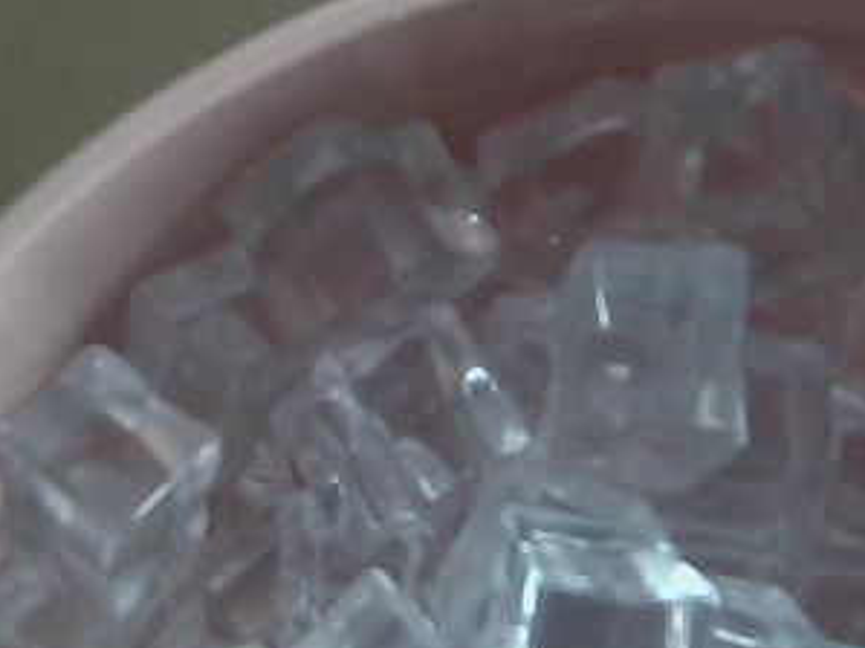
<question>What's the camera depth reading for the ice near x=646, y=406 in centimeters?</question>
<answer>15.7 centimetres</answer>
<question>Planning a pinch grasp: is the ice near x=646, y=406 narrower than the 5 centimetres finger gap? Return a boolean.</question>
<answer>true</answer>
